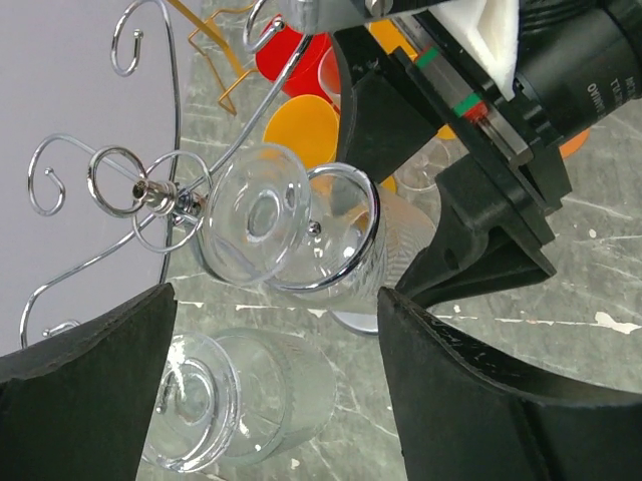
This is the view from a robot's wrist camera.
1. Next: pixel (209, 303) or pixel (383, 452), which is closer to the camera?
Pixel (383, 452).
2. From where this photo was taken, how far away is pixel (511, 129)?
4.9 inches.
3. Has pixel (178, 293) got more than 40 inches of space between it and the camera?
No.
